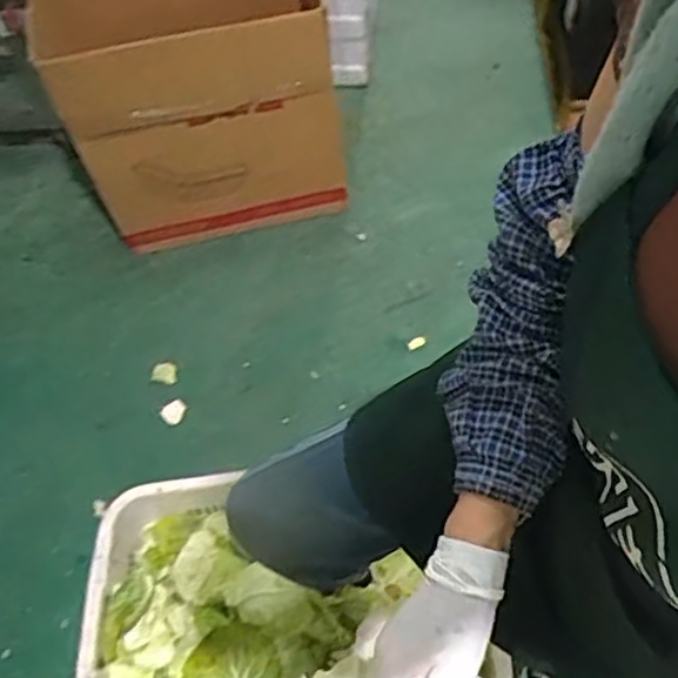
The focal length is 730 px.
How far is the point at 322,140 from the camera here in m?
1.69

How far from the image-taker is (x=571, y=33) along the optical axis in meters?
1.70

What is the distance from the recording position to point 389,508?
2.307 ft

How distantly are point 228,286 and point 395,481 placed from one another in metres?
1.16

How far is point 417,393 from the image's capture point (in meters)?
0.69

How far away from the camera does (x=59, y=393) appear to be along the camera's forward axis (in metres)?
1.66

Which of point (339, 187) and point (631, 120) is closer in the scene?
point (631, 120)

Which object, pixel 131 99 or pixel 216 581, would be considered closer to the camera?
pixel 216 581

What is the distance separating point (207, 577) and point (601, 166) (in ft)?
3.34

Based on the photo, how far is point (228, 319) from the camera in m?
1.74

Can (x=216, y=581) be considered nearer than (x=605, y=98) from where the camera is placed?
No

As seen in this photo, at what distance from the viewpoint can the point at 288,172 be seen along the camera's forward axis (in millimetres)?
1724

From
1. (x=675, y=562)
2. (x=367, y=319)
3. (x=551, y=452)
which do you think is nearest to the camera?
(x=675, y=562)

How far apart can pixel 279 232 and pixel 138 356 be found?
0.45 meters

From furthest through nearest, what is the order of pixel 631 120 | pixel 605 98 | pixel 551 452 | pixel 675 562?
pixel 551 452, pixel 605 98, pixel 675 562, pixel 631 120

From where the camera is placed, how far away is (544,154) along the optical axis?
1.470 ft

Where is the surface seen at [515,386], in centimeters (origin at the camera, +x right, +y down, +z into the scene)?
(10.9, 2.9, 44.5)

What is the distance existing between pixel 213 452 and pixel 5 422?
455mm

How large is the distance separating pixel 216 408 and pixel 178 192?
0.50 metres

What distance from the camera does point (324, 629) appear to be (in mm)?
1067

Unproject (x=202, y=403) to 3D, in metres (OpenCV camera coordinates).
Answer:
(-0.294, 0.143, 1.618)

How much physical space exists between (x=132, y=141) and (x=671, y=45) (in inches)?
58.48

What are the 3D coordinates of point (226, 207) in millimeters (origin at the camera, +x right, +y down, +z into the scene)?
(-261, -307, 1766)
